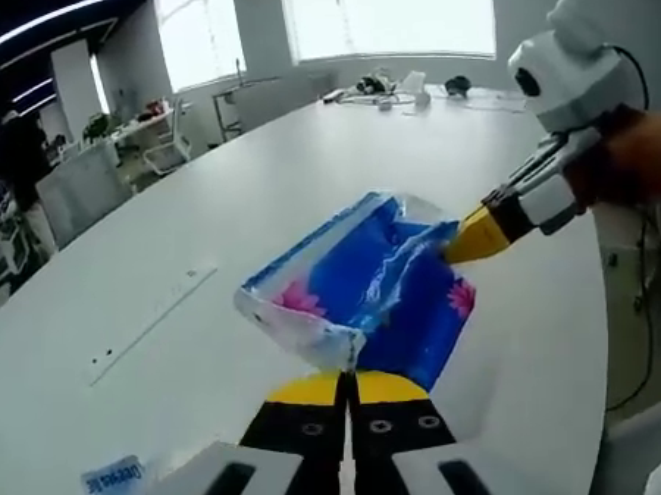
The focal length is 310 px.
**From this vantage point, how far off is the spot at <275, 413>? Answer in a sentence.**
The distance from the camera to the spot at <275, 413> is 0.08 m.

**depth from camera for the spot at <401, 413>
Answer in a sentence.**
From the lens, the spot at <401, 413> is about 0.08 m away.

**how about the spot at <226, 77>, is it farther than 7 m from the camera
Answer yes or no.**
no

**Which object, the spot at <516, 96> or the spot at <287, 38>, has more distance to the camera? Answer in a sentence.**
Between the spot at <516, 96> and the spot at <287, 38>, the more distant from the lens is the spot at <287, 38>.

